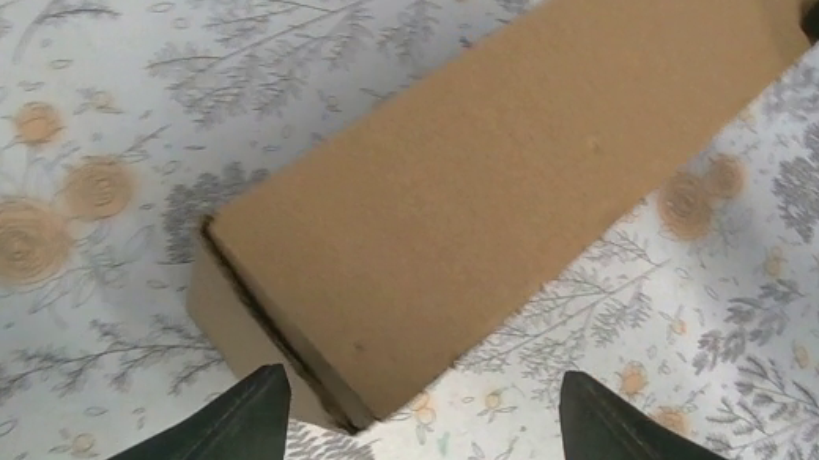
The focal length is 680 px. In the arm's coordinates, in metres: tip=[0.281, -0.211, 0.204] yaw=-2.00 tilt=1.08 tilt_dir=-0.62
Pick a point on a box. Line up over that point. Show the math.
Box: at (377, 257)
Where the gripper would land: (414, 384)
Offset right in the picture ≈ -0.010 m
Offset up in the picture ≈ 0.029 m
Picture right, in the arm's axes = (cos(yaw), sin(yaw)) = (cos(-2.00), sin(-2.00)) = (-0.416, -0.909)
Picture up, in the arm's axes = (-sin(yaw), cos(yaw)) = (0.909, -0.416)
Move = offset right × picture right + offset up × picture up = -0.010 × (-0.416, -0.909) + 0.029 × (0.909, -0.416) = (0.031, -0.003) m
Target = tip + move = (0.281, -0.211) + (0.031, -0.003) = (0.312, -0.214) m
Distance to move = √(0.031² + (-0.003)²) = 0.031 m
Already lined up (within 0.02 m)? 0.031 ≥ 0.02, so no
